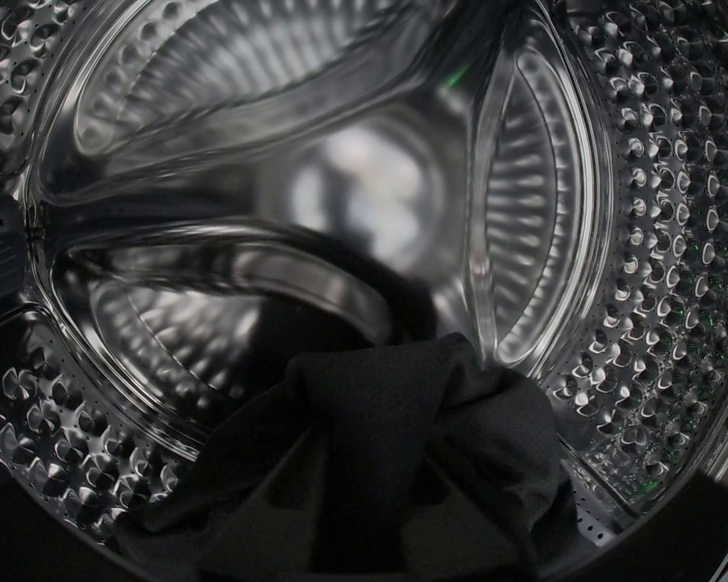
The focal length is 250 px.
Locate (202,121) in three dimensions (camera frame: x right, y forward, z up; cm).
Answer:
(-8.1, 9.5, 8.6)

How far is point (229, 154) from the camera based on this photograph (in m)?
0.10

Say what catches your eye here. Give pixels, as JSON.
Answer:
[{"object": "perforated steel drum", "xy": [677, 203]}, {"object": "cloth", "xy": [371, 451]}]

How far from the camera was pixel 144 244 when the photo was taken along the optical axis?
10.9 cm

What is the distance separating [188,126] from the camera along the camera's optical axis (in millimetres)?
94

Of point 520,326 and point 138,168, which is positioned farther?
point 520,326

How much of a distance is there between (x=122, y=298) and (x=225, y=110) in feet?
0.44

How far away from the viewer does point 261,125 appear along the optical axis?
97mm

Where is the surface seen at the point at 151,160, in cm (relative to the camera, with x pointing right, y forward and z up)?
(-11.2, 9.4, 6.9)

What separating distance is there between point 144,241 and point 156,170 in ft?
0.13

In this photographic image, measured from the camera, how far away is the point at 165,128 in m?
0.09

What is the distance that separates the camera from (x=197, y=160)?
97 mm

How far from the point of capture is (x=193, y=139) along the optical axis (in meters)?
0.10

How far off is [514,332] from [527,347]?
24 millimetres

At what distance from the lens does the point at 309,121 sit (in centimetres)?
10.0
